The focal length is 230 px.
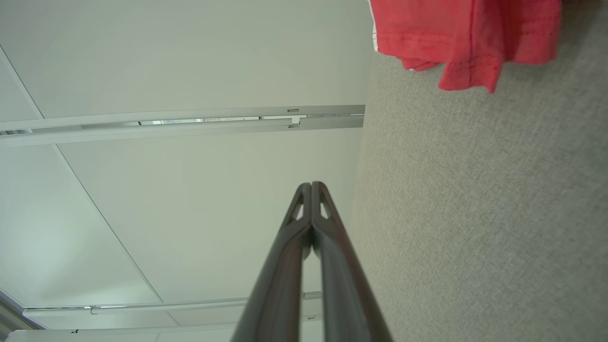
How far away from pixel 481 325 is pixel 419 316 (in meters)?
0.09

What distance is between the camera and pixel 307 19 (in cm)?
54.4

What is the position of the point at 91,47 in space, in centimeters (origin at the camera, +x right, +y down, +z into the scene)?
(-50.9, -29.9, 53.5)

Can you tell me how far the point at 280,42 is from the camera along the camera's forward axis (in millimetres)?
566

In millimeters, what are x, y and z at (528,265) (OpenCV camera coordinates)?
(125, 52, 122)

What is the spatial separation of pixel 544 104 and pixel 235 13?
597 millimetres

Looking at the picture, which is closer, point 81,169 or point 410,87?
point 410,87

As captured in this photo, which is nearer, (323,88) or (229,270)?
(323,88)

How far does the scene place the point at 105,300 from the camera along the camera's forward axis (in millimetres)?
1112

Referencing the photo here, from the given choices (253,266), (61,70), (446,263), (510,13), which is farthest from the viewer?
(253,266)

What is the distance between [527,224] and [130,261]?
1236mm

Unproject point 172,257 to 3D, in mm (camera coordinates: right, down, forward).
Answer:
(-540, 363, 959)

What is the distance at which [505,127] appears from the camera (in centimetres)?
13.0

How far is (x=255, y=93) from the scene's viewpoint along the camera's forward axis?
24.77 inches

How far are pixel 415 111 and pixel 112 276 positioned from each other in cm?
134.7

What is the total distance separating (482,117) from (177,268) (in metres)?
1.17

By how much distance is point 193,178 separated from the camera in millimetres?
757

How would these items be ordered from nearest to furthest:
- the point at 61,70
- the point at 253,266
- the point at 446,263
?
1. the point at 446,263
2. the point at 61,70
3. the point at 253,266

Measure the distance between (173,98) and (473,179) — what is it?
0.69 m

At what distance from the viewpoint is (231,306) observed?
1.20 m

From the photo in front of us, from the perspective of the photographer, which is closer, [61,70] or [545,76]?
[545,76]

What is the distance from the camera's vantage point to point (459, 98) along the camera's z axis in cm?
16.5

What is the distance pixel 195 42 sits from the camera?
55.0cm
